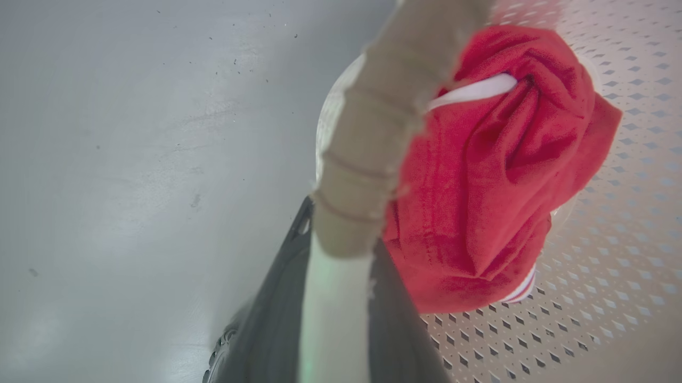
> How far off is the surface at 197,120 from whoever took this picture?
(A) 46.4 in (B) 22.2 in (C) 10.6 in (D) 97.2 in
C
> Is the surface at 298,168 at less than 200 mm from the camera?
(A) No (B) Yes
A
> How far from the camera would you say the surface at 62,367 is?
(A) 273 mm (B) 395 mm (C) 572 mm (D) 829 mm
B
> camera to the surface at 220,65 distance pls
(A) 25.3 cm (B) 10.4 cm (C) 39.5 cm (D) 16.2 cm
A
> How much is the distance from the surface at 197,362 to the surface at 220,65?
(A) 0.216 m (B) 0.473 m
B
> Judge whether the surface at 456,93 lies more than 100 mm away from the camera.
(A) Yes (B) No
A
